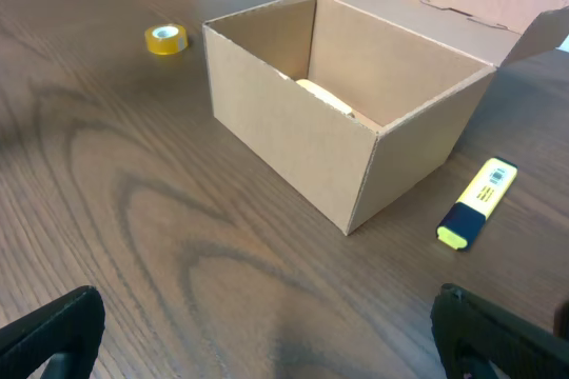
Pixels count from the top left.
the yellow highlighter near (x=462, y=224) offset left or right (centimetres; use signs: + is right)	14.8
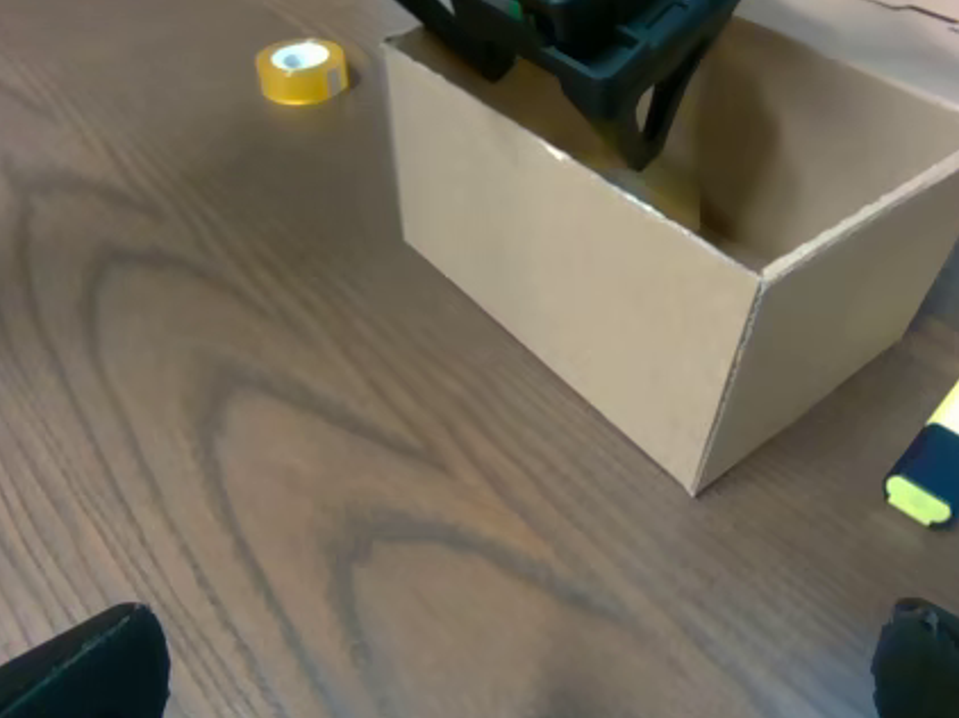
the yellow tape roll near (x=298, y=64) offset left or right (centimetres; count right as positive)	-13.4
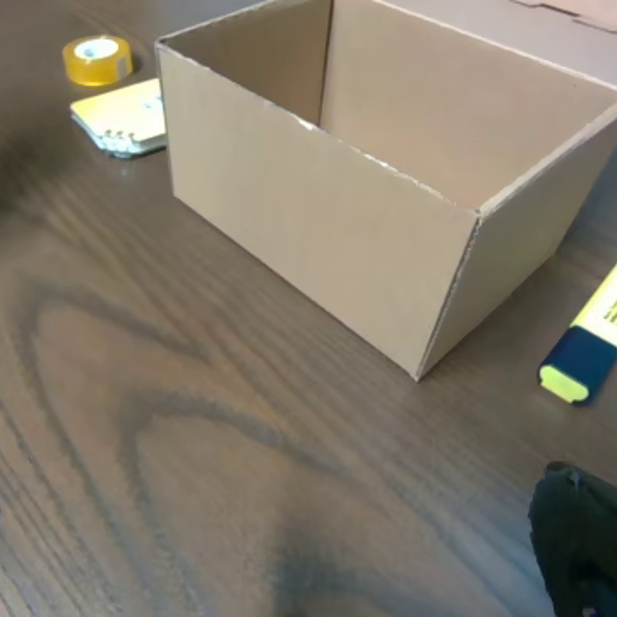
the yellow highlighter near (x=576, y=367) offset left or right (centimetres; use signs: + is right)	14.5
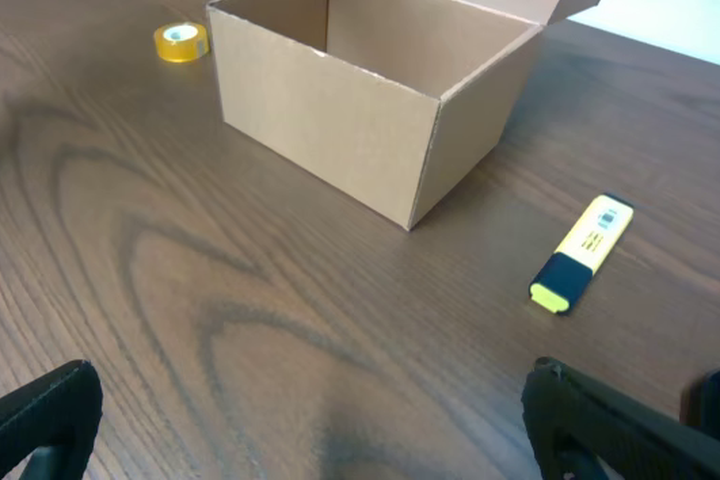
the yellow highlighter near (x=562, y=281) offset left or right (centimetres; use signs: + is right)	14.7
